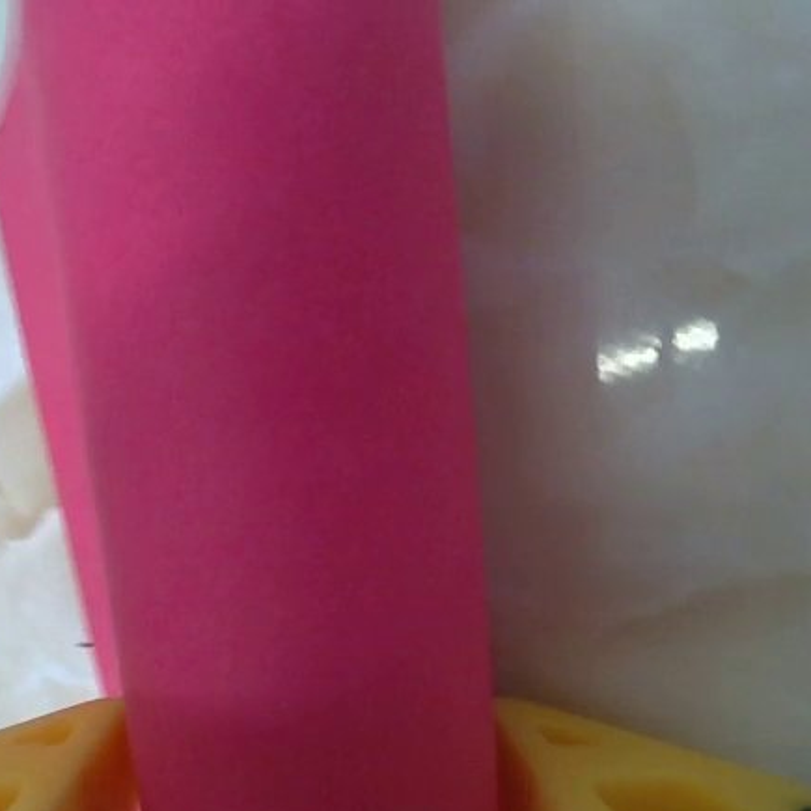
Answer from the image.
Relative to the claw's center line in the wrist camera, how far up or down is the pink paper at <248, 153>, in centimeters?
Up 6.8 centimetres.
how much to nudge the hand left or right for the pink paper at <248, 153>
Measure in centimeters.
Left 0.6 centimetres.
